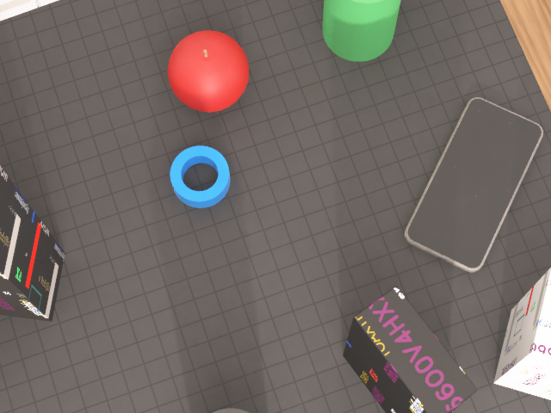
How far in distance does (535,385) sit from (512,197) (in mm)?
170

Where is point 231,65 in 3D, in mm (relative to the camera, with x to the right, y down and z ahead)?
(-37, -119, 968)

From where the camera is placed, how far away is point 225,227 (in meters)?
0.989

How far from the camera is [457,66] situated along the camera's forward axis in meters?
1.030

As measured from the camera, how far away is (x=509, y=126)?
39.54 inches

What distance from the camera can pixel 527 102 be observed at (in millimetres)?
1019

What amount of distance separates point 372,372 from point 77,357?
25.4 centimetres

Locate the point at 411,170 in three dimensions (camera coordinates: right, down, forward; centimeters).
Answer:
(11.9, -3.1, 100.2)

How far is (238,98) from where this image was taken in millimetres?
992

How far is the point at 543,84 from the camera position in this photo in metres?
1.928

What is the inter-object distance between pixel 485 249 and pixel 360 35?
212 mm

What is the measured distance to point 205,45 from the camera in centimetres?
96.9

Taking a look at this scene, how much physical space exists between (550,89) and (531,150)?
96.9 cm

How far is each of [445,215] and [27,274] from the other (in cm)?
35.5

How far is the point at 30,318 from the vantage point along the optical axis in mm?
966

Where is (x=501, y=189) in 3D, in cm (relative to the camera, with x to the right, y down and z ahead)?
(19.5, -1.4, 98.8)

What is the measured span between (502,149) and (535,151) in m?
0.029

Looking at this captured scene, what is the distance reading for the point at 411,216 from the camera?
0.983 metres
